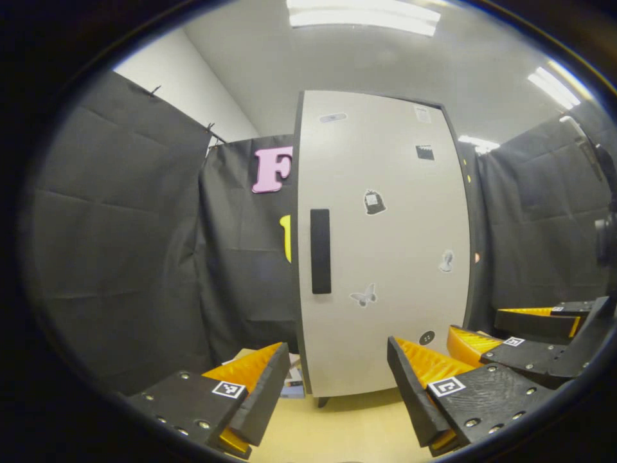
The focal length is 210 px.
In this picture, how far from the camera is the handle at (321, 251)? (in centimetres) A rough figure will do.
about 38 centimetres
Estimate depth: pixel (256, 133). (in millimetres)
about 2651 millimetres
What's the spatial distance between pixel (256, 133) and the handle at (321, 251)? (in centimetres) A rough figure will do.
about 294 centimetres
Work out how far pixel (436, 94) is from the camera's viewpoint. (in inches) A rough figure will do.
about 56 inches
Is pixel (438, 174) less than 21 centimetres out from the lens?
nope
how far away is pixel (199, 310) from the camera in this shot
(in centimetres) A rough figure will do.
about 91 centimetres
